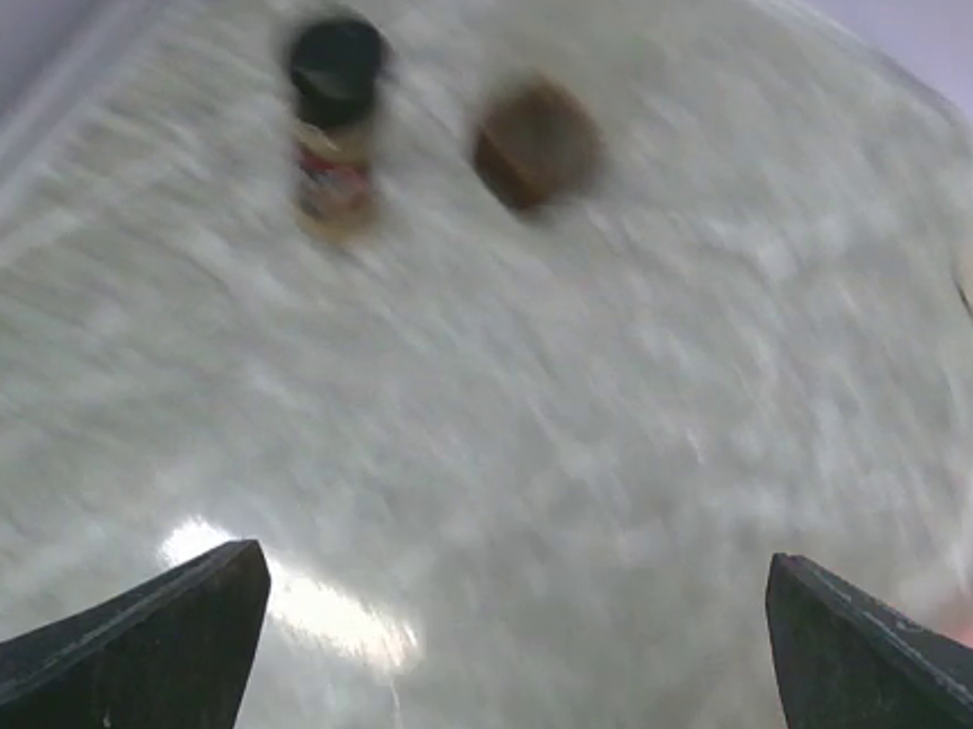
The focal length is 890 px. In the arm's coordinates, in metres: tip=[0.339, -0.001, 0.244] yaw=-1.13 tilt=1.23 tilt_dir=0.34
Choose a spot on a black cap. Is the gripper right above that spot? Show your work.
Black cap: at (339, 50)
Going straight down, the gripper lands at: (385, 687)
Offset right in the picture ≈ -0.043 m
Offset up in the picture ≈ 0.214 m
Picture right, in the arm's axes = (cos(yaw), sin(yaw)) = (cos(-1.13), sin(-1.13)) = (0.427, -0.904)
Picture up, in the arm's axes = (-sin(yaw), cos(yaw)) = (0.904, 0.427)
Move = offset right × picture right + offset up × picture up = -0.043 × (0.427, -0.904) + 0.214 × (0.904, 0.427) = (0.175, 0.130) m
Goal = tip + move = (0.339, -0.001) + (0.175, 0.130) = (0.514, 0.129) m
Distance to move = √(0.175² + 0.130²) = 0.218 m
Lined up (within 0.02 m)? 0.218 ≥ 0.02, so no
